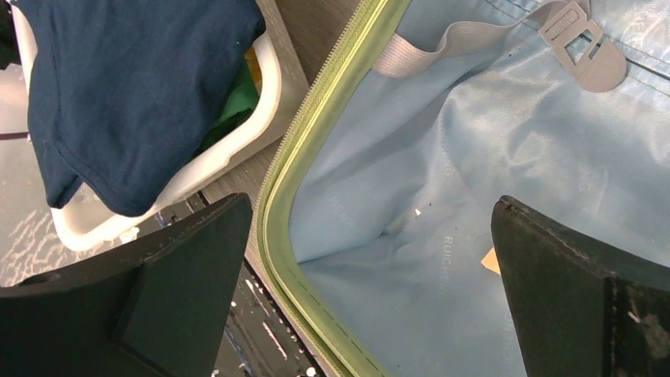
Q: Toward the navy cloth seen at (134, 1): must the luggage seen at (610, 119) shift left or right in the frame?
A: left
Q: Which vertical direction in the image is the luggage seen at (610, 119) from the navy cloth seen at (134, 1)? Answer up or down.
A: down
